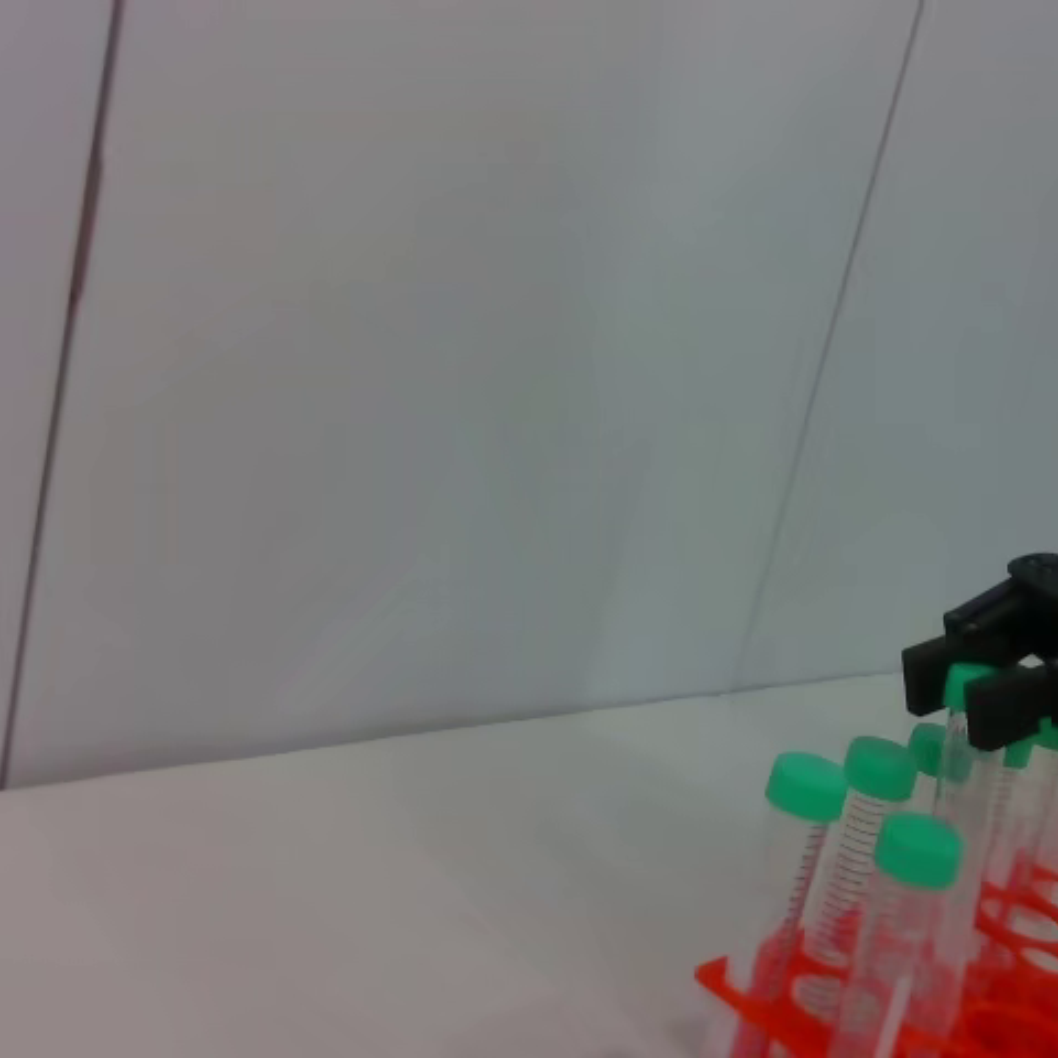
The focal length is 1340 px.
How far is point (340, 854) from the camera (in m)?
0.487
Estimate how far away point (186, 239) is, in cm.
45.9
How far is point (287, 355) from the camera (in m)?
0.499
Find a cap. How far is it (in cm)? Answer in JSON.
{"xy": [915, 849], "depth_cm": 32.8}
